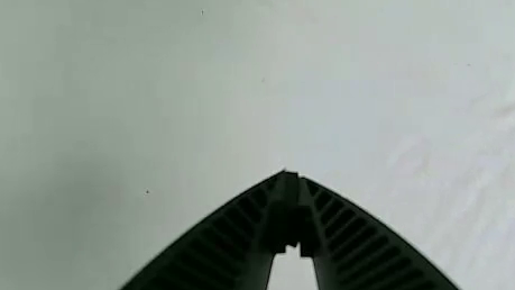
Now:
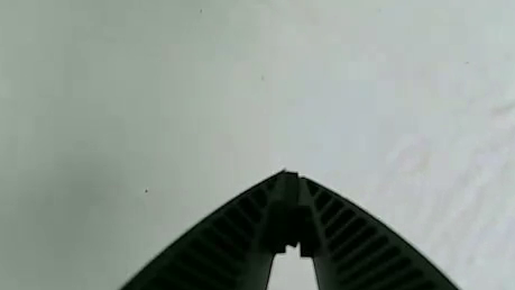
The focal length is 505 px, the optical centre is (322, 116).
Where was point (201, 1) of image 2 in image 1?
[201, 2]
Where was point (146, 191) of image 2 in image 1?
[146, 192]
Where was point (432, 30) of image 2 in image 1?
[432, 31]
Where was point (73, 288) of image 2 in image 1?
[73, 288]
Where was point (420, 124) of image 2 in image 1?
[420, 125]
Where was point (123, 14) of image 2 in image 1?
[124, 14]
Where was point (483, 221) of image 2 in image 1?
[483, 222]
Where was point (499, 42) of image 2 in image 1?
[500, 43]
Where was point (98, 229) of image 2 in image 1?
[98, 230]
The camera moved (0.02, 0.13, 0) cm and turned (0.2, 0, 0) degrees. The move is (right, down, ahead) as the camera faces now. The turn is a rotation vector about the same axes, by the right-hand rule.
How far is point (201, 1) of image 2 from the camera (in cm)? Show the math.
Same point in image 1: (201, 2)
Lens distortion: small
Without the rotation = (201, 2) rotated by (-0.2, 0, 0) degrees = (201, 4)
Parallax in y = 4 - 1 = 3 px, too small to triangulate
Estimated depth ≈ 23.1 cm
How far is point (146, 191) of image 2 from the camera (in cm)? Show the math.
Same point in image 1: (146, 192)
Lens distortion: small
Without the rotation = (146, 192) rotated by (-0.2, 0, 0) degrees = (146, 194)
Parallax in y = 194 - 191 = 3 px, too small to triangulate
Estimated depth ≈ 23.1 cm
